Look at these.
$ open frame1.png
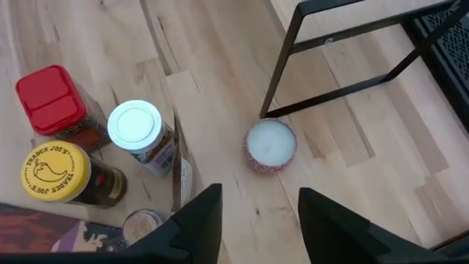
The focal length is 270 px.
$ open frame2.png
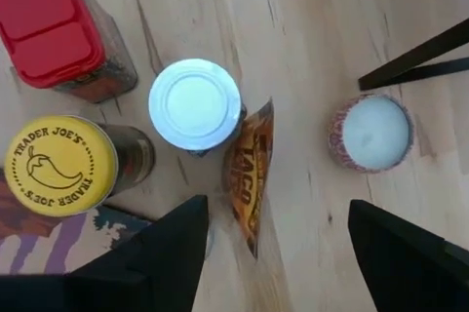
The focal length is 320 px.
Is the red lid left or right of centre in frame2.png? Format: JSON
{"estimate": "left"}
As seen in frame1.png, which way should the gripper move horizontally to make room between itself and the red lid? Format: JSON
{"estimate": "right"}
